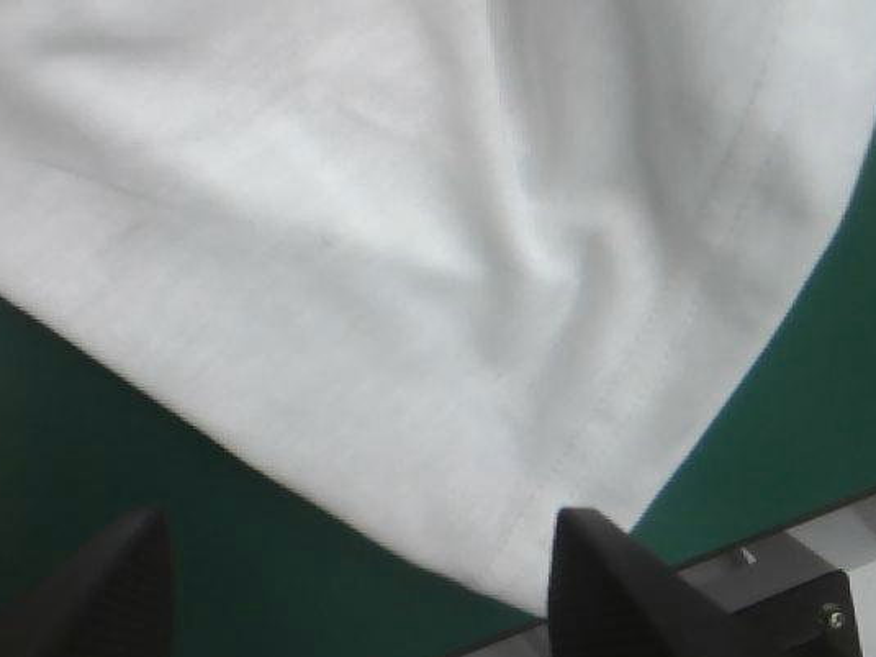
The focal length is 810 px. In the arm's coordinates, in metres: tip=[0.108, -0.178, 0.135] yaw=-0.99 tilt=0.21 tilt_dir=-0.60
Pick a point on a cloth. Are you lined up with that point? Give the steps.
Cloth: pixel (456, 258)
Going straight down, the gripper lands at: (313, 425)
Offset right in the picture ≈ 0.032 m
Offset up in the picture ≈ 0.035 m
Picture right, in the arm's axes = (cos(yaw), sin(yaw)) = (cos(-0.99), sin(-0.99)) = (0.549, -0.836)
Picture up, in the arm's axes = (-sin(yaw), cos(yaw)) = (0.836, 0.549)
Move = offset right * picture right + offset up * picture up = 0.032 * (0.549, -0.836) + 0.035 * (0.836, 0.549) = (0.047, -0.008) m
Goal = tip + move = (0.108, -0.178) + (0.047, -0.008) = (0.155, -0.186) m
Length of the move = sqrt(0.047^2 + (-0.008)^2) = 0.048 m
Lined up (within 0.02 m)? 0.048 >= 0.02, so no
